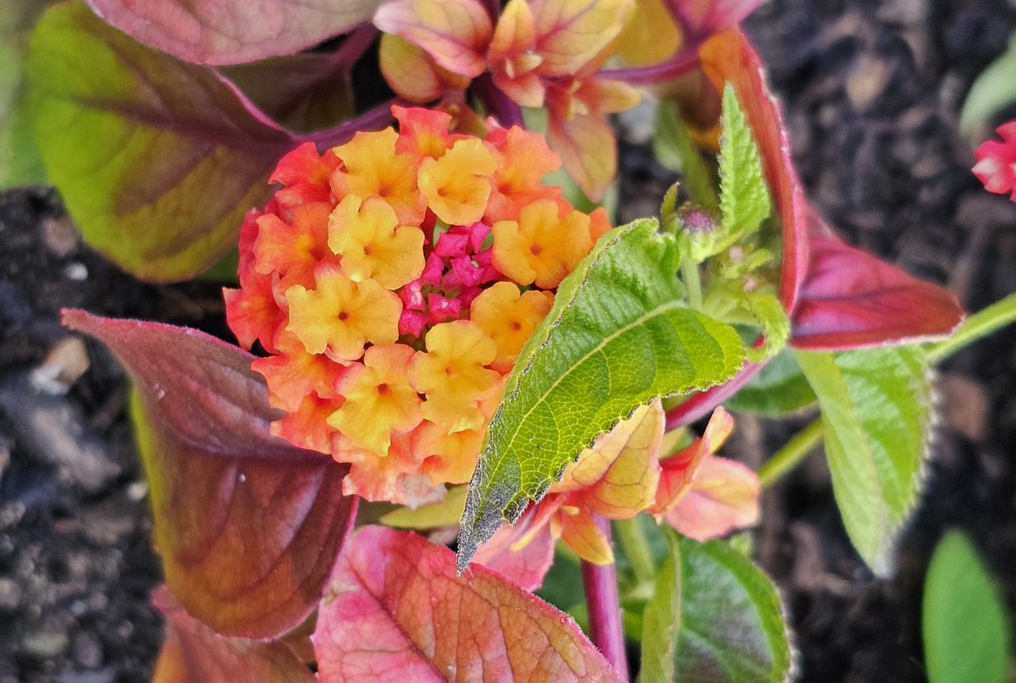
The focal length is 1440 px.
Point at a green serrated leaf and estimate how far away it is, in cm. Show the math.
Location: (593, 369)
Opposite edges: (461, 567), (677, 253)
Apparent size = sqrt((677 - 461)**2 + (567 - 253)**2) = 381 px
Physical size ~ 3.3 cm
Depth = focal length * physical size / apparent size = 1440 * 3.3 / 381 = 12.5 cm
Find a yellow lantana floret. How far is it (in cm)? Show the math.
Location: (378, 399)
Opposite edges: (361, 447), (397, 344)
Apparent size = sqrt((397 - 361)**2 + (447 - 344)**2) = 109 px
Physical size ~ 1.0 cm
Depth = focal length * physical size / apparent size = 1440 * 1.0 / 109 = 13.2 cm
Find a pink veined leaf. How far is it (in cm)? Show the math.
Location: (225, 481)
Opposite edges: (146, 322), (295, 624)
Apparent size = sqrt((295 - 146)**2 + (624 - 322)**2) = 337 px
Physical size ~ 3.6 cm
Depth = focal length * physical size / apparent size = 1440 * 3.6 / 337 = 15.4 cm
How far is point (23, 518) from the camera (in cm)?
18.1
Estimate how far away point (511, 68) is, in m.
0.154
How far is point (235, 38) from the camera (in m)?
0.146
